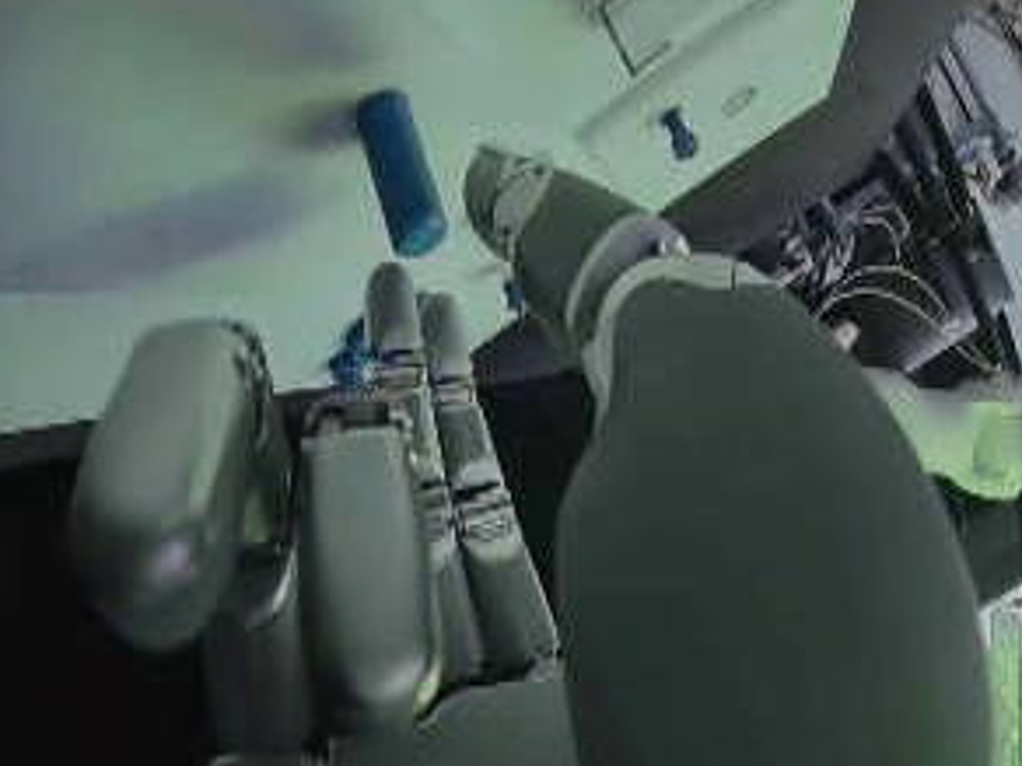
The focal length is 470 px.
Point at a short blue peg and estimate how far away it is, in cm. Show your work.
Position in the image: (400, 169)
Endpoints: (375, 92), (425, 253)
Apparent size = √((425 − 375)² + (253 − 92)²) = 169 px
Actual size ≈ 4.5 cm
Distance = focal length × actual size ÷ apparent size = 470 × 4.5 ÷ 169 = 12.5 cm
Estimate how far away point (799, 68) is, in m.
0.242
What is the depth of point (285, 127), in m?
0.119
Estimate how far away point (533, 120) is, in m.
0.184
